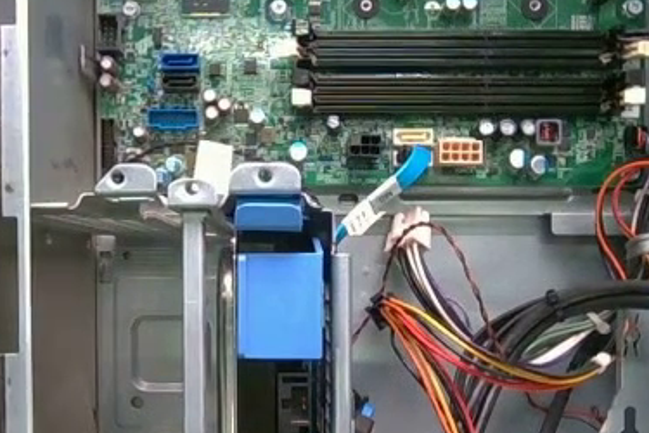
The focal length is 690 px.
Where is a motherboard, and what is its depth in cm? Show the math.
Pixel: (327, 18)
Opposite edges: (99, 26), (644, 26)
Apparent span = 644 - 99 = 545 px
Physical span ≈ 24.6 cm
Depth = focal length × physical span / apparent span = 690 × 24.6 / 545 = 31.1 cm
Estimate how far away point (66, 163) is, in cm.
27.4
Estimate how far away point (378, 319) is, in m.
0.30
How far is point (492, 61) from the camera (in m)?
0.30
